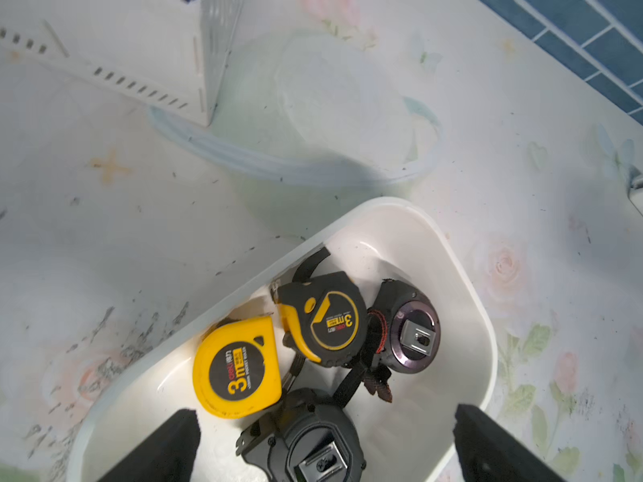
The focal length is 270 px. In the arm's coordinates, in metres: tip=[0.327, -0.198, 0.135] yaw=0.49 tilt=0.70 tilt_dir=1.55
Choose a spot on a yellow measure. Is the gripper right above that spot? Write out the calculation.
Yellow measure: at (236, 374)
Where the gripper would land: (270, 354)
Offset right in the image ≈ -0.022 m
Offset up in the image ≈ -0.010 m
Image right, in the arm's axes = (cos(yaw), sin(yaw)) = (cos(0.49), sin(0.49)) = (0.882, 0.471)
Image up, in the arm's axes = (-sin(yaw), cos(yaw)) = (-0.471, 0.882)
Move = offset right × image right + offset up × image up = -0.022 × (0.882, 0.471) + (-0.010) × (-0.471, 0.882) = (-0.015, -0.019) m
New position = tip + move = (0.327, -0.198) + (-0.015, -0.019) = (0.312, -0.217) m
Distance to move = √((-0.015)² + (-0.019)²) = 0.024 m
Lined up (within 0.02 m)? 0.024 ≥ 0.02, so no
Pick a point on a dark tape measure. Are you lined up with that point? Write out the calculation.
Dark tape measure: at (322, 307)
Where the gripper would land: (270, 354)
Offset right in the image ≈ 0.033 m
Offset up in the image ≈ 0.030 m
Image right, in the arm's axes = (cos(yaw), sin(yaw)) = (cos(0.49), sin(0.49)) = (0.882, 0.471)
Image up, in the arm's axes = (-sin(yaw), cos(yaw)) = (-0.471, 0.882)
Move = offset right × image right + offset up × image up = 0.033 × (0.882, 0.471) + 0.030 × (-0.471, 0.882) = (0.015, 0.042) m
New position = tip + move = (0.327, -0.198) + (0.015, 0.042) = (0.342, -0.156) m
Distance to move = √(0.015² + 0.042²) = 0.045 m
Lined up (within 0.02 m)? 0.045 ≥ 0.02, so no
